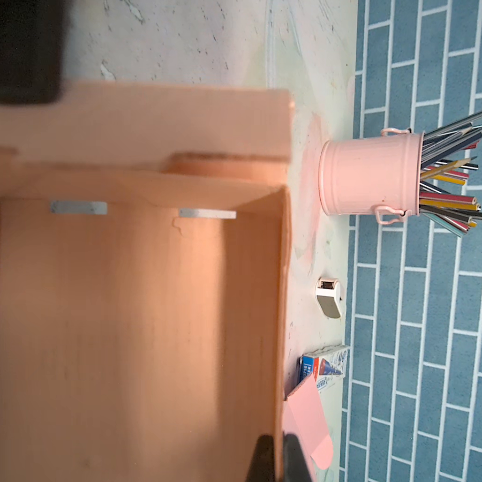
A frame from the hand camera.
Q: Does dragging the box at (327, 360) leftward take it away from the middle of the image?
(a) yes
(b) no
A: b
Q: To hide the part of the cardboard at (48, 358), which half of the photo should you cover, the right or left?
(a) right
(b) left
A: b
